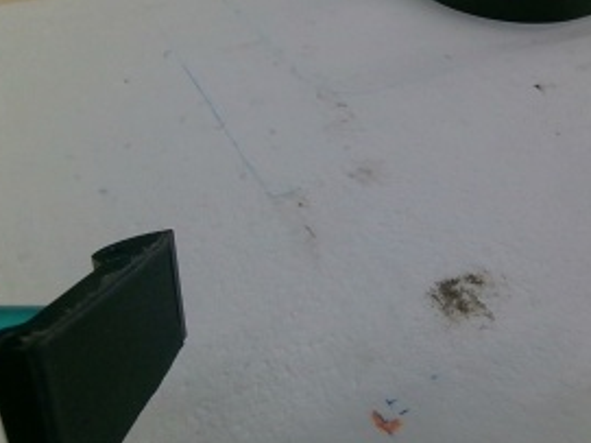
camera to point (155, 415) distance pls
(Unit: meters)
0.148 m.

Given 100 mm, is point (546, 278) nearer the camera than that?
No.

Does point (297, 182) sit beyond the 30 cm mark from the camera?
No.

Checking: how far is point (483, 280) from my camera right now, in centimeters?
17.0 cm.

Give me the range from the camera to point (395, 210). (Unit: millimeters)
197 mm.

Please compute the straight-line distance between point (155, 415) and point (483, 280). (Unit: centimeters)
11.9 cm.

